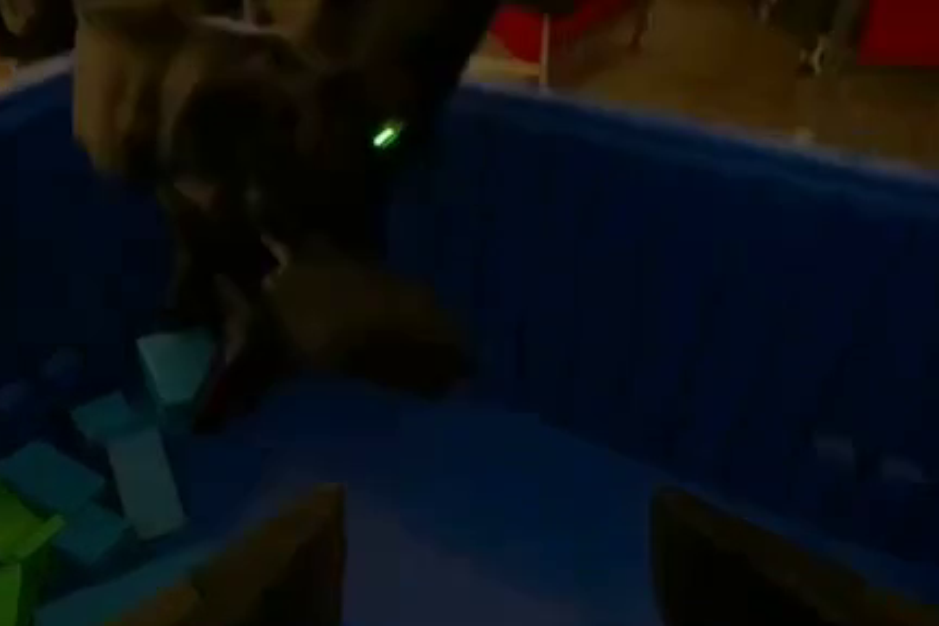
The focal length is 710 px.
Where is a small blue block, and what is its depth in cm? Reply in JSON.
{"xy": [55, 483], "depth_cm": 37.2}
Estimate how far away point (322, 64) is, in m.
0.232
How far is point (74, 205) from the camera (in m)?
0.375
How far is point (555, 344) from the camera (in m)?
0.405
